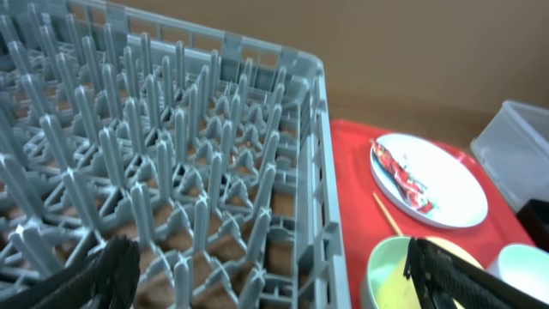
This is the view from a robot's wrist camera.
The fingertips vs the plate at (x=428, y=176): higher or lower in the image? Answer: lower
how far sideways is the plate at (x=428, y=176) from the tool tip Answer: right: 25.2 centimetres
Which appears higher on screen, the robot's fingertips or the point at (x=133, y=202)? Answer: the point at (x=133, y=202)
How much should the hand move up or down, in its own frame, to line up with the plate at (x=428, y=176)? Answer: down: 15.9 centimetres
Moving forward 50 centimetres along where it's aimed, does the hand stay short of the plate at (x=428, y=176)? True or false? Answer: false
